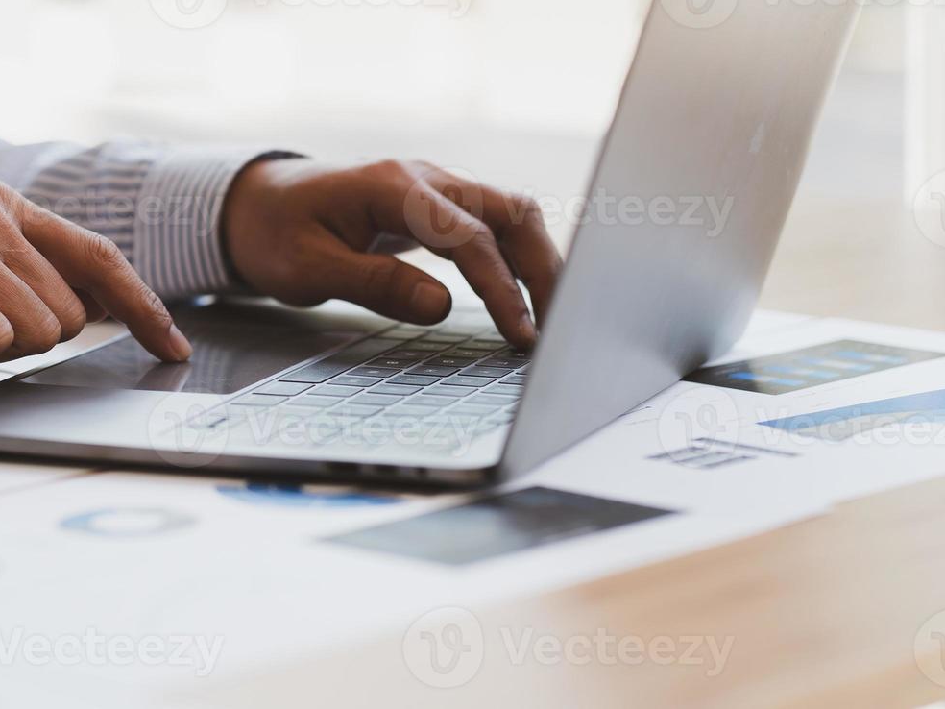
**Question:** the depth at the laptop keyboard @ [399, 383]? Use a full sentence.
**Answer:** The range from the camera to the laptop keyboard @ [399, 383] is 0.941 m.

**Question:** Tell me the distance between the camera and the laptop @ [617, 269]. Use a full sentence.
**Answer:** The depth of the laptop @ [617, 269] is 0.840 m.

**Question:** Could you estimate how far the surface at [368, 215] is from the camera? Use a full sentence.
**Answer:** Along the camera's viewing axis, the surface at [368, 215] is 1.154 m out.

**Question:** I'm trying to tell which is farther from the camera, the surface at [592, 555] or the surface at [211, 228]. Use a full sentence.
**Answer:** In terms of distance to the camera, between the surface at [592, 555] and the surface at [211, 228] the larger belongs to the surface at [211, 228].

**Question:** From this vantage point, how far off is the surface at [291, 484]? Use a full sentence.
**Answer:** The surface at [291, 484] sits 0.830 m from the camera.

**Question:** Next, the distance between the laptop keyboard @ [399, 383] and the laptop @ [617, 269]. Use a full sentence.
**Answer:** From the laptop keyboard @ [399, 383] to the laptop @ [617, 269] it is 0.137 m.

